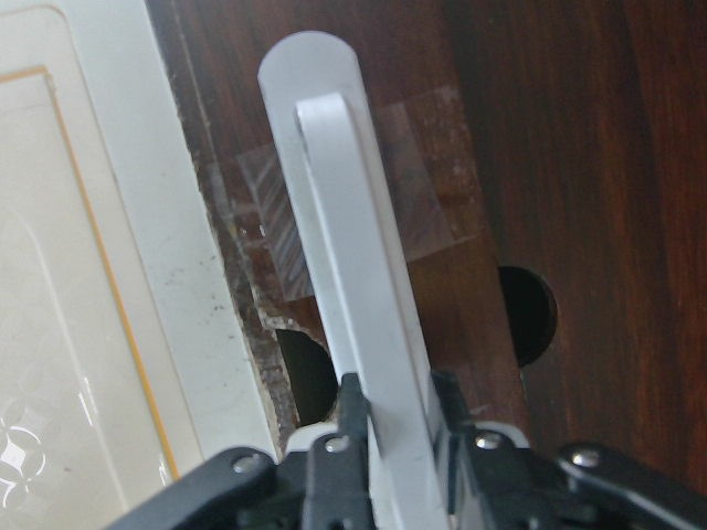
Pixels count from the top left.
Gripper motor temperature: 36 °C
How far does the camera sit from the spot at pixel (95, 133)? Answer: Its depth is about 176mm.
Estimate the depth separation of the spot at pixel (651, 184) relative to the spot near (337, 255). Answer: It's 44mm farther away.
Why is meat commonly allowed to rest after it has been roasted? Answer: Resting allows the meat to retain more of its juices when it is carved.
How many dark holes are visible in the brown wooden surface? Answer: Two
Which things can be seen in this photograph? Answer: A long white object, a black gripper, a brown wooden surface with dark holes, clear tape, and a pale panel with an orange line are visible.
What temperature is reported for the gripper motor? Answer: 36 °C
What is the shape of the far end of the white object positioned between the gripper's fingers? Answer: Rounded
